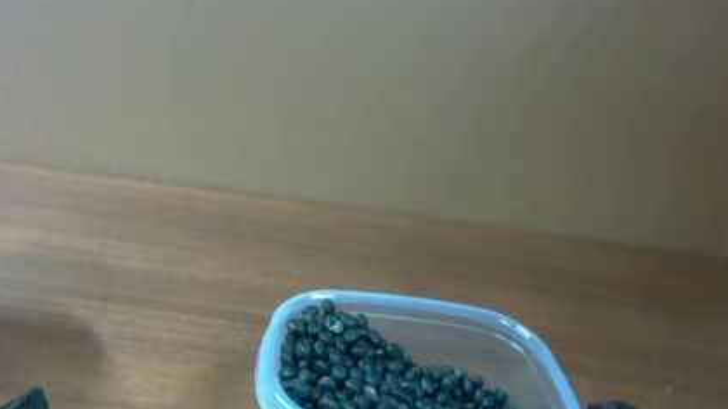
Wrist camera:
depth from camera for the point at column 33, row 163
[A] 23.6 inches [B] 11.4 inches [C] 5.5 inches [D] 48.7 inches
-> A
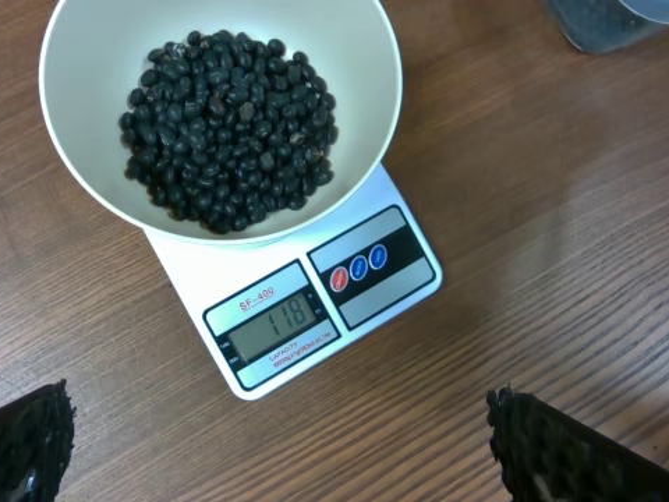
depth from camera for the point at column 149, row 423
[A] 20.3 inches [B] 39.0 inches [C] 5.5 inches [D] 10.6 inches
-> D
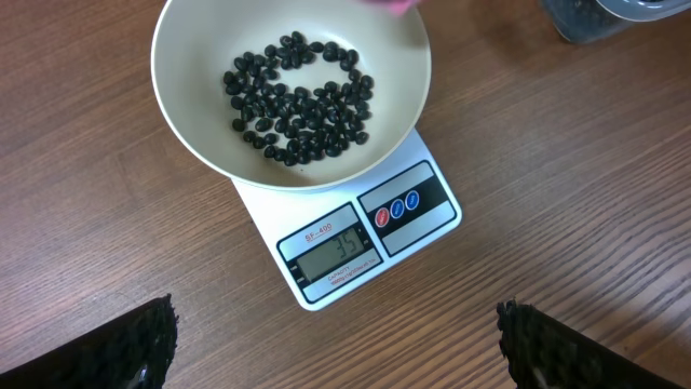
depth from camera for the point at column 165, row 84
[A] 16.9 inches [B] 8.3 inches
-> B
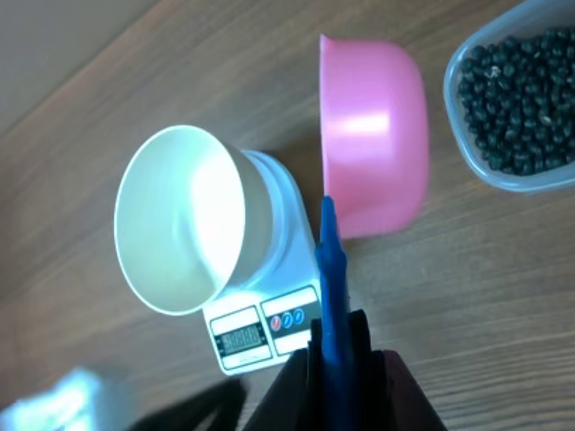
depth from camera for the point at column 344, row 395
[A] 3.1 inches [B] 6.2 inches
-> A
